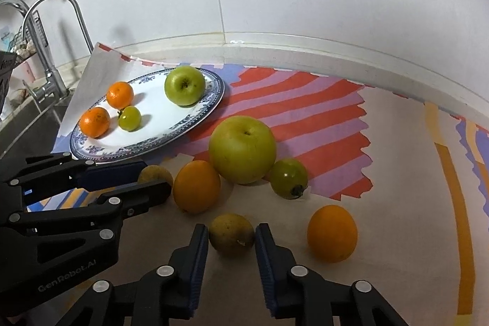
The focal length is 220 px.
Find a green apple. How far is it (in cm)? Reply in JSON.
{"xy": [242, 150], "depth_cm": 13.8}
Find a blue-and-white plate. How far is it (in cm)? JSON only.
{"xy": [166, 120], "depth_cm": 24.0}
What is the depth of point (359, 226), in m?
0.132
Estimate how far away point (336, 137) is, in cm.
19.3
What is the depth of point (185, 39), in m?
0.320
